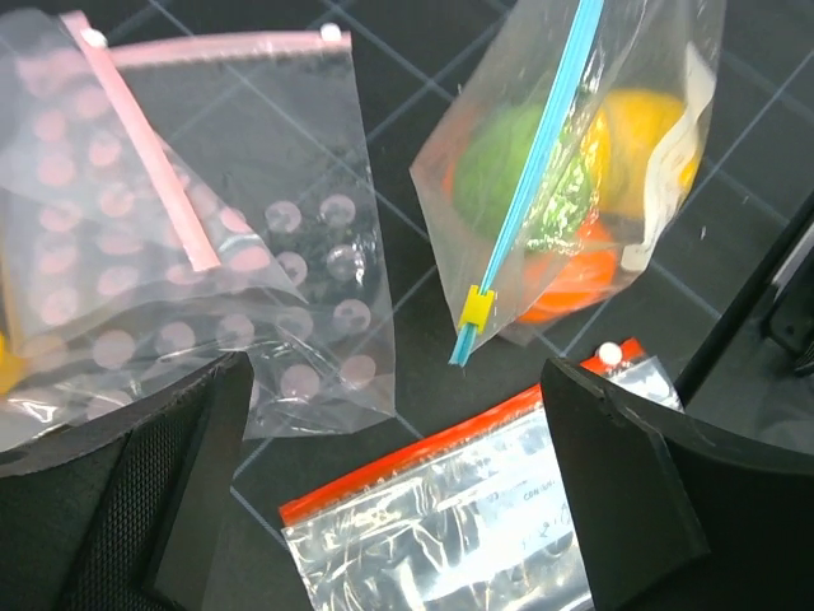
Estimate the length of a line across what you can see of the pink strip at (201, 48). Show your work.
Actual span ~ 18.8 cm
Opposite edges: (112, 55), (349, 37)
Span in pixels = sqrt((349 - 112)**2 + (55 - 37)**2) = 238 px
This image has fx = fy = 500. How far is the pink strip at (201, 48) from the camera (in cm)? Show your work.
Distance from the camera = focal length * actual span / span in pixels = 500 * 18.8 / 238 = 39.5 cm
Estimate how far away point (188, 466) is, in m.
0.106
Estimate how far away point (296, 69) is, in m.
0.400
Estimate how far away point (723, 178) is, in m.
0.397
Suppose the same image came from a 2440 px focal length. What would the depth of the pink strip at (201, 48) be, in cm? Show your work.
Distance from the camera = focal length * actual span / span in pixels = 2440 * 18.8 / 238 = 192.7 cm
